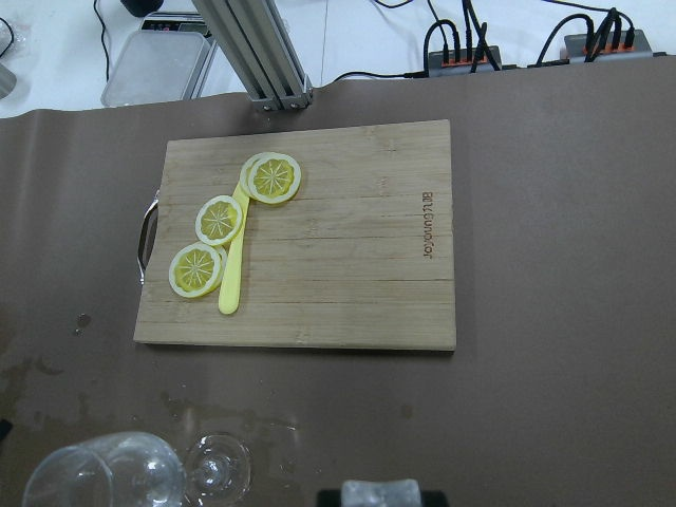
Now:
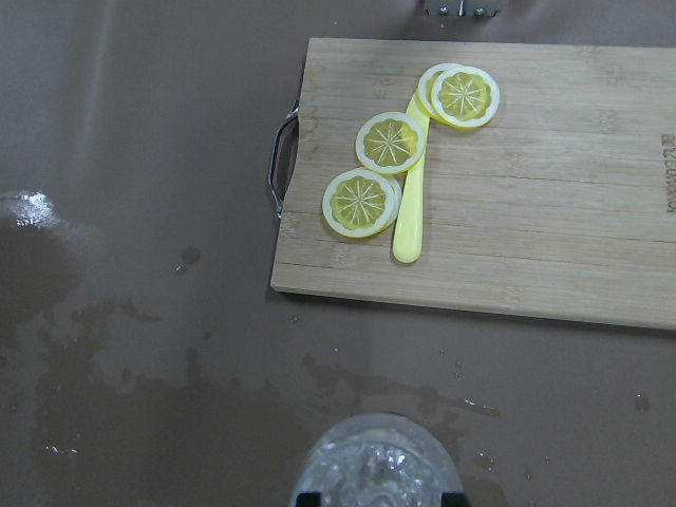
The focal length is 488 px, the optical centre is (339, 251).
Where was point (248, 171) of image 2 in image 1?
[126, 250]
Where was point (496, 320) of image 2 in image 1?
[301, 353]
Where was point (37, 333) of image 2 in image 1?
out of view
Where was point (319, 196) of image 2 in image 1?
[168, 267]
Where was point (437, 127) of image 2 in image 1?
[257, 203]
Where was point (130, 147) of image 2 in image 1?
[43, 239]
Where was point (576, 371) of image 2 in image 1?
[357, 388]
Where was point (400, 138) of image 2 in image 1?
[226, 216]
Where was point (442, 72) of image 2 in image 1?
[258, 160]
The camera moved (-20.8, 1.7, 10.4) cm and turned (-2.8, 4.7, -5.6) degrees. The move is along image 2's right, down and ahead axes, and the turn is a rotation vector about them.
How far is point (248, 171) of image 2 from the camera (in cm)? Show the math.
Same point in image 1: (126, 250)
Lens distortion: small
Without the rotation = (126, 250) rotated by (2.8, -4.7, 5.6) degrees = (78, 202)
Disparity in x = 78 − 248 = -170 px
Pixels from centre = 78 − 339 = -261 px
Depth = (focal length × move right − pixels from centre × move ahead) ÷ disparity = (488 × (-20.8) − (-261) × 10.4) ÷ (-170) = (-10150.4 − (-2714.4)) ÷ (-170) = -7436 ÷ (-170) = 43.7 cm
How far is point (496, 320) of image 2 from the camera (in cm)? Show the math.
Same point in image 1: (301, 353)
Lens distortion: small
Without the rotation = (301, 353) rotated by (2.8, -4.7, 5.6) degrees = (252, 323)
Disparity in x = 252 − 496 = -244 px
Pixels from centre = 252 − 339 = -87 px
Depth = (focal length × move right − pixels from centre × move ahead) ÷ disparity = (488 × (-20.8) − (-87) × 10.4) ÷ (-244) = (-10150.4 − (-904.8)) ÷ (-244) = -9245.6 ÷ (-244) = 37.9 cm
